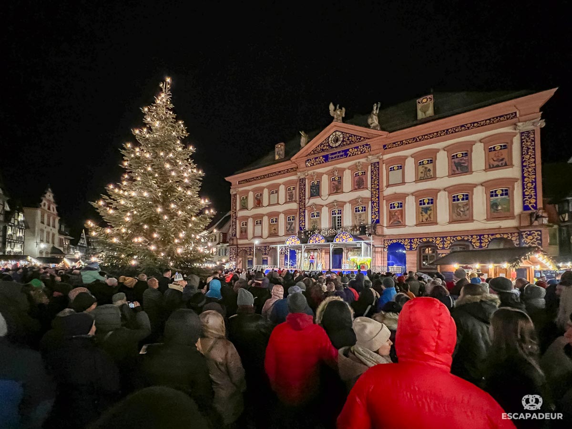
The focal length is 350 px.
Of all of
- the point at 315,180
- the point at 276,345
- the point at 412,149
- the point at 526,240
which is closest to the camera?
the point at 276,345

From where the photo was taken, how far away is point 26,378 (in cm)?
237

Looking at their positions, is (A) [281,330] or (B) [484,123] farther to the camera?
(B) [484,123]

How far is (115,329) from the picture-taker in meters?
3.80

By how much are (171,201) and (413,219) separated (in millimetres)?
17778

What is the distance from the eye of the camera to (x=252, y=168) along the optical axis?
124ft

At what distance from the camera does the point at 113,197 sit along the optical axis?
571 inches

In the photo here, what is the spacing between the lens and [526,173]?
20938mm

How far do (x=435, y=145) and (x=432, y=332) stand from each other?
2535 centimetres

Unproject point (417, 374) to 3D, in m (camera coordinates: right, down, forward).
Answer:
(0.67, 0.81, 1.77)

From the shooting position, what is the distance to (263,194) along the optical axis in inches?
1426

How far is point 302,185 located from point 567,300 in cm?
2842

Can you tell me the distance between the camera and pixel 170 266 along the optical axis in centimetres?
1416

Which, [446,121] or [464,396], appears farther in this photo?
[446,121]

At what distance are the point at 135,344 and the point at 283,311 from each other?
2113 millimetres

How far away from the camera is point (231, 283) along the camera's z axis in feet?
32.7

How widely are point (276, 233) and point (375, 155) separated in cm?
1261

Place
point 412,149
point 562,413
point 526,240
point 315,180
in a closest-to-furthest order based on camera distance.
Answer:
point 562,413
point 526,240
point 412,149
point 315,180

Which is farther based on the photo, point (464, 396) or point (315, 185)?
point (315, 185)

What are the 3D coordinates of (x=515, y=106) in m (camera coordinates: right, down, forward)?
(13.82, -6.54, 21.11)

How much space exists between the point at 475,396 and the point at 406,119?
28932 mm

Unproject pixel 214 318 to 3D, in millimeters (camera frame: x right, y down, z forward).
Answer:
(-660, 958, 3219)

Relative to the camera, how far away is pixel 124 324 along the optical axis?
4723 mm
